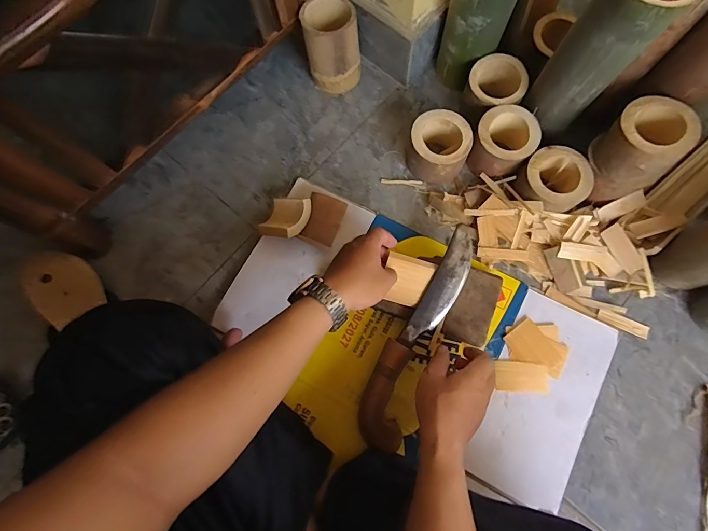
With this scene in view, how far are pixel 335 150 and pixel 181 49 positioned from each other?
0.866ft

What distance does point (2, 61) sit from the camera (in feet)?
1.237

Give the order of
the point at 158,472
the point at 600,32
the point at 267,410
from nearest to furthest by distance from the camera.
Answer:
the point at 158,472 < the point at 267,410 < the point at 600,32

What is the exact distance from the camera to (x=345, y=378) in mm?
570

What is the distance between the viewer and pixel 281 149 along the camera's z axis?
678 millimetres

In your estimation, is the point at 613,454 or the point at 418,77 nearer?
the point at 613,454

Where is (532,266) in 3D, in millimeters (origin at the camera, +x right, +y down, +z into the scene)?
(272, 1, 599)

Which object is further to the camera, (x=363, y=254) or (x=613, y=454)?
(x=613, y=454)

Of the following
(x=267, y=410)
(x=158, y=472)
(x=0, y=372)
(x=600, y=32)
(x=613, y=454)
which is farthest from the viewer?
(x=0, y=372)

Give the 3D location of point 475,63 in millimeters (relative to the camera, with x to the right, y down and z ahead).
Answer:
(193, -322, 628)

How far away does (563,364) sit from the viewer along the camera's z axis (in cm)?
55.9

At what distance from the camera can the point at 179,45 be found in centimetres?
51.9

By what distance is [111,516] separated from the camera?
267 millimetres

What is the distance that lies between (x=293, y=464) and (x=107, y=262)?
430 mm

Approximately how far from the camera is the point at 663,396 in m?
0.556

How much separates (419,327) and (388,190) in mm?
237

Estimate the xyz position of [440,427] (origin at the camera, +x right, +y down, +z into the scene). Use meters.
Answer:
(0.091, 0.171, 0.418)

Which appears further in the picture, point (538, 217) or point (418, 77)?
point (418, 77)

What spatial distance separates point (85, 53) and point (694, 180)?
0.850m

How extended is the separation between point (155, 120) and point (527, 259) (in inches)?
22.81

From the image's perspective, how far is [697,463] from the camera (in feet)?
1.728

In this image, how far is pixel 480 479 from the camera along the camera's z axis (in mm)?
523

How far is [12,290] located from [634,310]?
3.060ft
